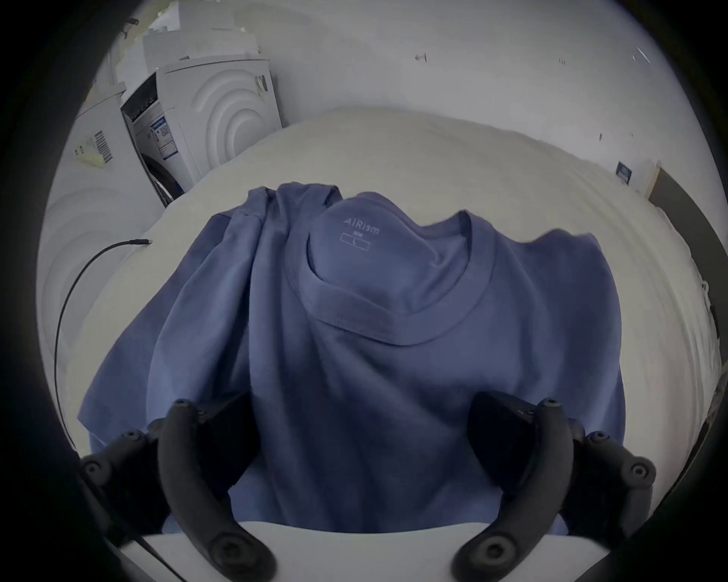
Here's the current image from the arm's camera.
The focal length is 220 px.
Q: How far is the surface at x=532, y=224 from where the picture was taken?
A: The depth of the surface at x=532, y=224 is 6.5 inches.
Q: What's the spatial distance between the surface at x=483, y=190 and the surface at x=446, y=277?
A: Measured in 3D, the distance from the surface at x=483, y=190 to the surface at x=446, y=277 is 5.3 inches.
Q: Point to the shirt, then give the depth in inches.
A: x=386, y=334, 5.4 inches
